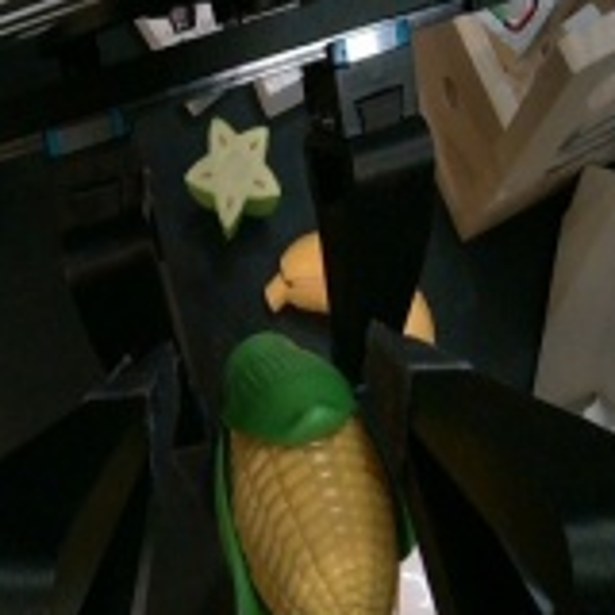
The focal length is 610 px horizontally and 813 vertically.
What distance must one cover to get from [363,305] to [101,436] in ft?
0.298

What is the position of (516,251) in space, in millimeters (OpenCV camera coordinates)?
(128, -26, 388)

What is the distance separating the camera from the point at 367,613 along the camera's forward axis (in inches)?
4.76

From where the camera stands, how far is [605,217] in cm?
33.4

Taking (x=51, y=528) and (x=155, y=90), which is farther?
(x=155, y=90)

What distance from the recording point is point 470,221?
372 mm

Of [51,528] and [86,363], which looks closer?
[51,528]

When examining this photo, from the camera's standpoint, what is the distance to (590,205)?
357 millimetres

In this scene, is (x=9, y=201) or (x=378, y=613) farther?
(x=9, y=201)

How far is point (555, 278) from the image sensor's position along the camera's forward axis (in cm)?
37.7

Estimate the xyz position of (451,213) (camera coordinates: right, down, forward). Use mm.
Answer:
(89, -44, 389)

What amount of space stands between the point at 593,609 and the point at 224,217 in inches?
11.18

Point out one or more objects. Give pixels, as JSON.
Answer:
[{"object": "husk", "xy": [286, 390]}]

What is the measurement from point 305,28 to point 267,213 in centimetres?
21.4

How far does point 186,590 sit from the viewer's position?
1.041ft

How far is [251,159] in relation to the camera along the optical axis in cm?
35.0

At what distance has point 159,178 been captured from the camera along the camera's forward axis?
0.375 metres

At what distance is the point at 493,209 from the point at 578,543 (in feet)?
0.977
